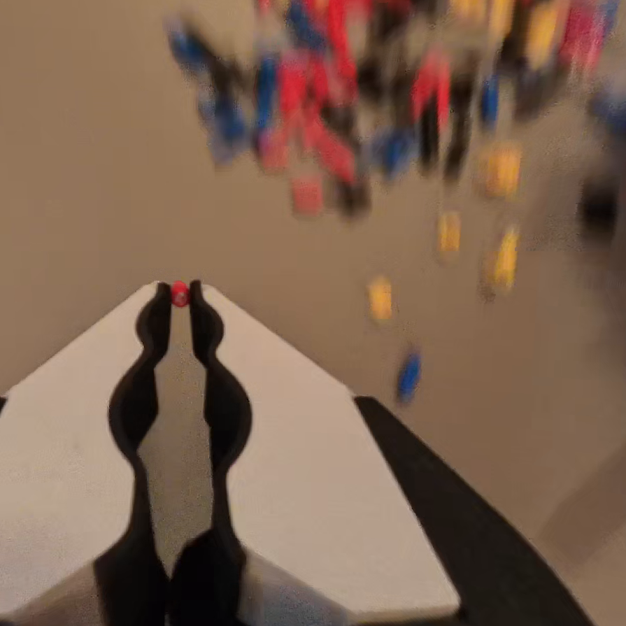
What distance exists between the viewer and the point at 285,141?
0.672ft

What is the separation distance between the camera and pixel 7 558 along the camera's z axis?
0.199 ft

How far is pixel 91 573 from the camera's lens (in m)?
0.061

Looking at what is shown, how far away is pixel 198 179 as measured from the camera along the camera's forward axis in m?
0.197

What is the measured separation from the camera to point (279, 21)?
0.660 feet

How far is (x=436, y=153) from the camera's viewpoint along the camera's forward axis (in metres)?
0.220

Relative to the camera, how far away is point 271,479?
0.079 m
